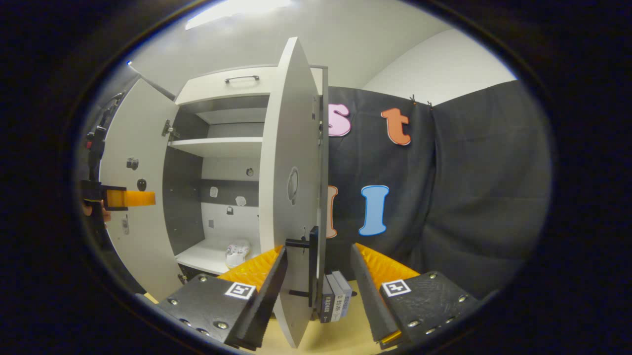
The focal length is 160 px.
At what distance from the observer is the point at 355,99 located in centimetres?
79.2

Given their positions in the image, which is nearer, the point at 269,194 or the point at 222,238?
the point at 269,194

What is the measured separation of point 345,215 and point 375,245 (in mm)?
297

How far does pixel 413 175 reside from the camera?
790mm

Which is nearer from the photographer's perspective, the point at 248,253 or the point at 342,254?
the point at 248,253

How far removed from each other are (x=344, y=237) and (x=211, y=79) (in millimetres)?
1015

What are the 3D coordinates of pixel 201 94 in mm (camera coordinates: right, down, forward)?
(-368, -315, 331)

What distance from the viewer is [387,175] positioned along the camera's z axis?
78.9 cm

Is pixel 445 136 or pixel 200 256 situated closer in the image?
pixel 200 256

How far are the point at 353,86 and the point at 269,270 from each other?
96.82 inches

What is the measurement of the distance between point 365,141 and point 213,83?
0.76 m

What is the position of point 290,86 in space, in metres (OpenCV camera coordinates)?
(-0.033, -0.135, 0.164)

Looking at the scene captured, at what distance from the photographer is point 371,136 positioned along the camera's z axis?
30.89 inches

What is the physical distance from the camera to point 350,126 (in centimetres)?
78.4

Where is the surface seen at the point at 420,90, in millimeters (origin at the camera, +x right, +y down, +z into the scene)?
(844, -832, 876)

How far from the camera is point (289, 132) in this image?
174 mm

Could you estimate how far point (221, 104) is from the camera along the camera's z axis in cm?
38.5

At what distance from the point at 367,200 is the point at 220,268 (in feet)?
2.45

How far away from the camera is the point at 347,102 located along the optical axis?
31.11 inches

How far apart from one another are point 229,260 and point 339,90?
3.547 feet

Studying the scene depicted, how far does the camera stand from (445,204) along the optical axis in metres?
0.68

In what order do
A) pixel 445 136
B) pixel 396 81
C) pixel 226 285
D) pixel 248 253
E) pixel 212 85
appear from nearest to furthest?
1. pixel 226 285
2. pixel 212 85
3. pixel 248 253
4. pixel 445 136
5. pixel 396 81

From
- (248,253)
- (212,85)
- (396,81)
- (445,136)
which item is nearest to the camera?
(212,85)
